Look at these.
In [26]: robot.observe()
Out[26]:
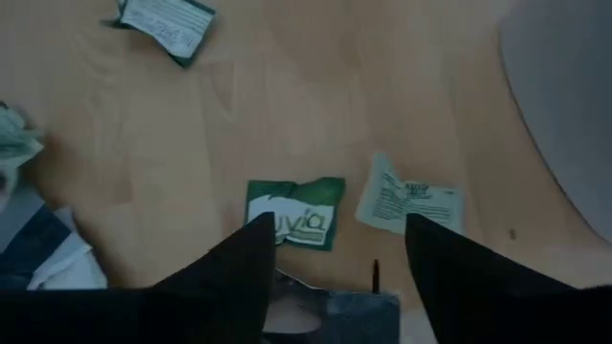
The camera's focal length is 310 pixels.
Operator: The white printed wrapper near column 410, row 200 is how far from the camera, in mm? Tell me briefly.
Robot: Maybe 160 mm.
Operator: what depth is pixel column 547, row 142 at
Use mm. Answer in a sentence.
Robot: I'd say 166 mm.
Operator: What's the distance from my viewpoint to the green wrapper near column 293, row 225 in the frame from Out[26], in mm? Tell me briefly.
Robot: 159 mm from the camera.
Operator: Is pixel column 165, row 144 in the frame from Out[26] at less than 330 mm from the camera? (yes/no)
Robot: Yes
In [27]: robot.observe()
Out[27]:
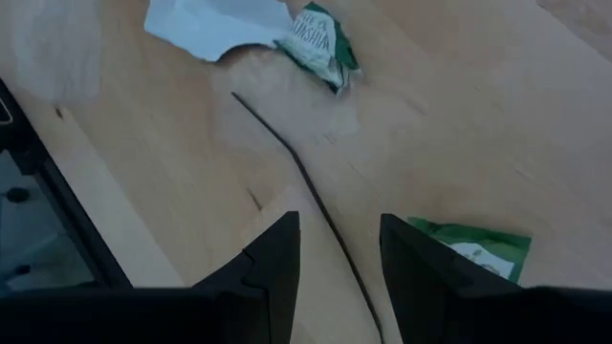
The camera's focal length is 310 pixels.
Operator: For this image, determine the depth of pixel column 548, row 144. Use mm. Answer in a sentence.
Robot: It's about 127 mm away.
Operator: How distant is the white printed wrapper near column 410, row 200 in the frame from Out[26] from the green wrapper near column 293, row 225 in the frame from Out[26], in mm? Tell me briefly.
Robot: approx 62 mm
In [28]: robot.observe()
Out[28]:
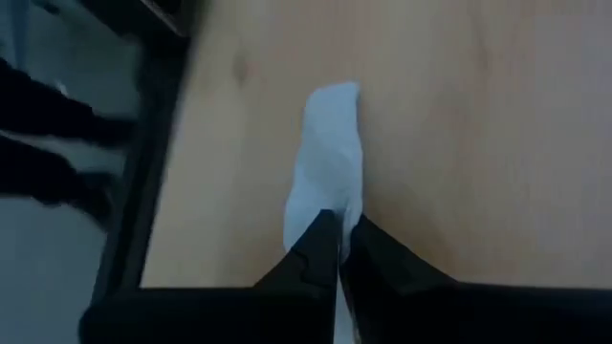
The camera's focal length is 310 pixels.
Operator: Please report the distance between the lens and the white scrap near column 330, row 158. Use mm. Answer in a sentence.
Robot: I'd estimate 113 mm.
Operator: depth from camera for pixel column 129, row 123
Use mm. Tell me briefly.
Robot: 131 mm from the camera.
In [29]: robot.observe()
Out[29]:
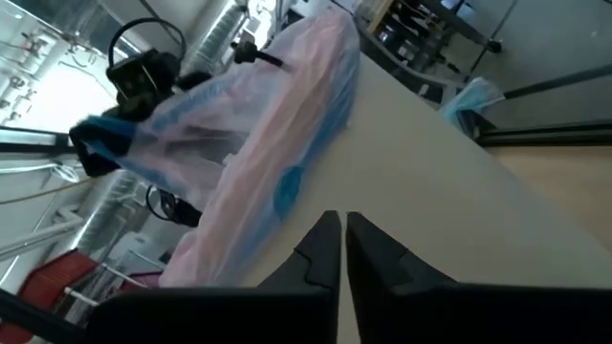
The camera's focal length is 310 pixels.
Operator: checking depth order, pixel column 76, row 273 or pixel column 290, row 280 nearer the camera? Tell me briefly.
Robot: Pixel column 290, row 280, it seems.
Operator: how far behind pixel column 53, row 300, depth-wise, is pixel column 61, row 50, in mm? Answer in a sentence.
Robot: The gap is 423 mm.
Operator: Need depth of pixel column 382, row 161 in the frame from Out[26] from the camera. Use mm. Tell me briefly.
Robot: Roughly 164 mm from the viewpoint.
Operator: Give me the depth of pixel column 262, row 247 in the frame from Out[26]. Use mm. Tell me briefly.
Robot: About 85 mm from the camera.
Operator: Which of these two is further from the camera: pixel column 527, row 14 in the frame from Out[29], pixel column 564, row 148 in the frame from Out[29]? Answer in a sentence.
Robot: Pixel column 527, row 14 in the frame from Out[29] sits farther back.
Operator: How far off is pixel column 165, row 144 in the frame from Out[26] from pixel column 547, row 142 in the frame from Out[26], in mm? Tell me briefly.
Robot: Approximately 206 mm.
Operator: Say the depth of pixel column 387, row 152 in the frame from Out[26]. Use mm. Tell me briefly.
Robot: About 166 mm from the camera.
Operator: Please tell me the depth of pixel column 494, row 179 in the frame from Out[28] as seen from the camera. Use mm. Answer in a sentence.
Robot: Its depth is about 103 mm.
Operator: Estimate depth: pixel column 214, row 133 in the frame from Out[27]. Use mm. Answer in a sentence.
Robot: The depth is 172 mm.
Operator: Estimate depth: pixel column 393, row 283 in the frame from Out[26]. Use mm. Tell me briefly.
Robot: Depth: 158 mm.
